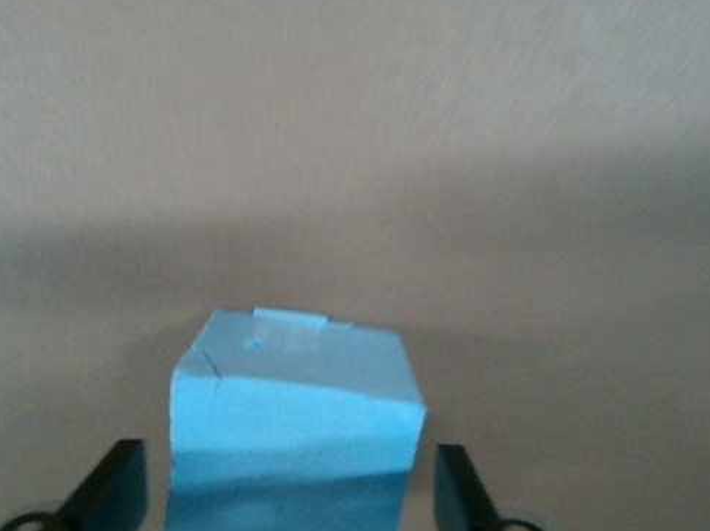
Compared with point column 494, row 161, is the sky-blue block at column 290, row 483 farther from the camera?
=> No.
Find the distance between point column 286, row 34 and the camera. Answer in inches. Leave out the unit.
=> 6.2
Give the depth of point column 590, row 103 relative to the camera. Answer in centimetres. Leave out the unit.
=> 16.6
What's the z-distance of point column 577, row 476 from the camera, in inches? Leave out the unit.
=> 7.4
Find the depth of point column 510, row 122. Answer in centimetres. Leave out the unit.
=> 16.6
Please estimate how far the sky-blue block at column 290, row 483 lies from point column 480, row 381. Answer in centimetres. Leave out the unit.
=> 7.4
